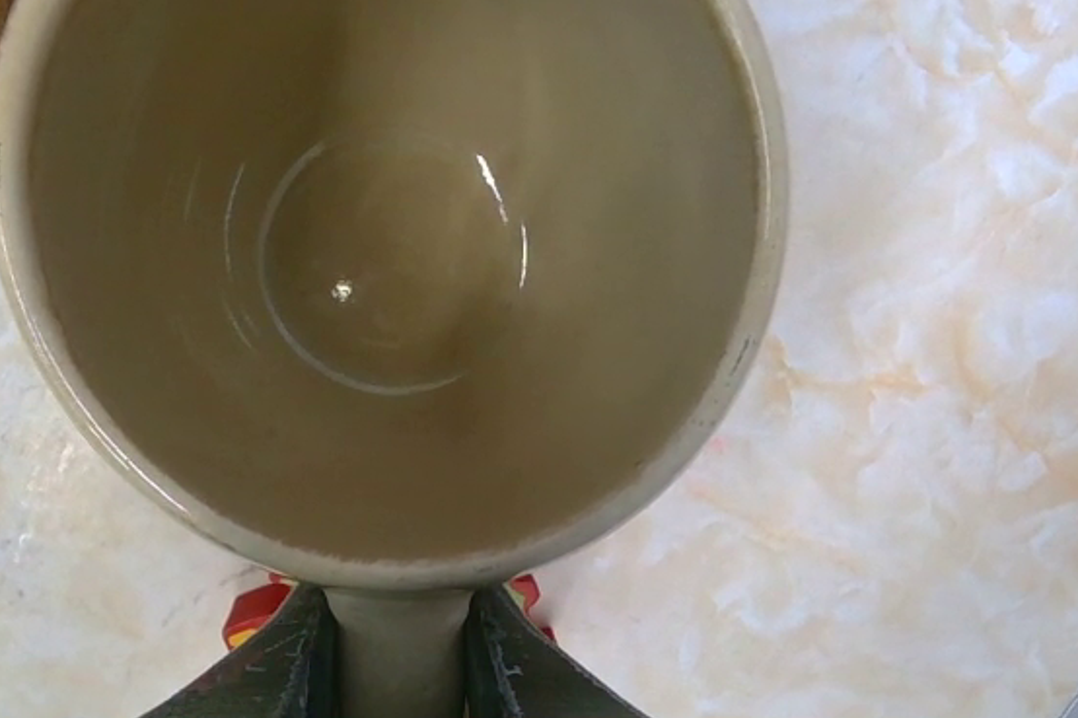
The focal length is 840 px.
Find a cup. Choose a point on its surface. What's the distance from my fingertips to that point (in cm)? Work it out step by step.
Where the fingertips would meet: pixel (408, 573), depth ≈ 14.9 cm
Cup: pixel (386, 209), depth ≈ 16.4 cm
Ahead = object depth - fingertip depth = 16.4 - 14.9 = 1.5 cm
Right of the fingertips ≈ -0.5 cm
Down from the fingertips ≈ -6.9 cm
Straight-line distance = sqrt(ahead^2 + right^2 + down^2) = sqrt(1.5^2 + (-0.5)^2 + (-6.9)^2) = 7.1 cm
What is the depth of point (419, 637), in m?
0.110
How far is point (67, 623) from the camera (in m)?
0.205
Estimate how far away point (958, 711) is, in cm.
22.6
